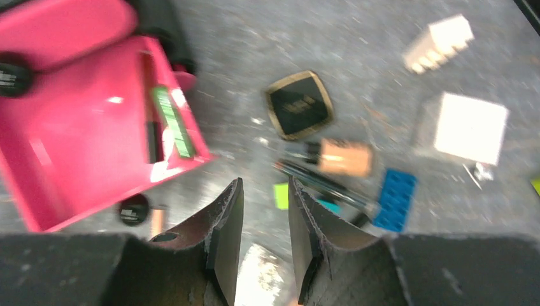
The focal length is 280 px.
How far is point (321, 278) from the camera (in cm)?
6.1
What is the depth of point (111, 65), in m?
0.258
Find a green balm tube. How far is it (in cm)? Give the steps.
Position in the image: (167, 111)
Edge pixels: (156, 87), (190, 158)
Size in pixels = √((190 − 156)² + (158 − 87)²) = 79 px
Actual size ≈ 7.1 cm
Distance = focal length × actual size ÷ size in pixels = 280 × 7.1 ÷ 79 = 25.2 cm
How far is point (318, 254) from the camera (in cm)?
6.5
